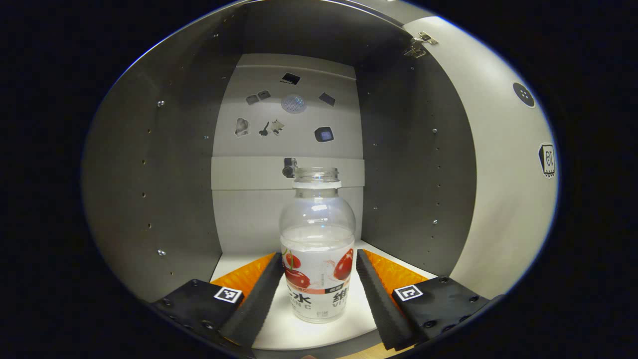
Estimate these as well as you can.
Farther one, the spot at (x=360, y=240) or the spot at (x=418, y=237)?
spot at (x=360, y=240)
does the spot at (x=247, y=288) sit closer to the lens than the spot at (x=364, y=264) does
Yes.
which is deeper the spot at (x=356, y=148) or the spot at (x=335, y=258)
spot at (x=356, y=148)
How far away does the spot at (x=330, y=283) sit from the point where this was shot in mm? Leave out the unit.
107
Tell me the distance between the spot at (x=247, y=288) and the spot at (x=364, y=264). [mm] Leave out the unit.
96
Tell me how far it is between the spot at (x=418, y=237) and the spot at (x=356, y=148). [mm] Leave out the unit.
274
